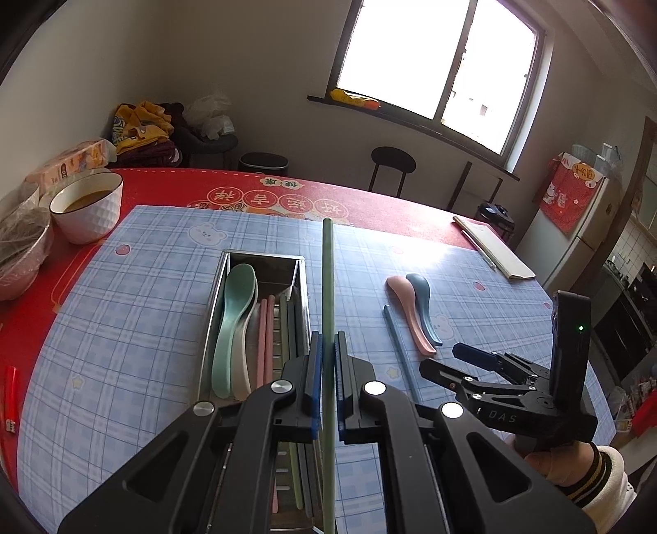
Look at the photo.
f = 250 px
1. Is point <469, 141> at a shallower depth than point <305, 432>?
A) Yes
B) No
B
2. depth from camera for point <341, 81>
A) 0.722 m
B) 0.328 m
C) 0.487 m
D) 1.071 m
D
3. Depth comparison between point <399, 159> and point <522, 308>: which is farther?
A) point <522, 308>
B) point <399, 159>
B
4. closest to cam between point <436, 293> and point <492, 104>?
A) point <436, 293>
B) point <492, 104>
A
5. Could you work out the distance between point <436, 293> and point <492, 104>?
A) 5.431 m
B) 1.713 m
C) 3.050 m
B
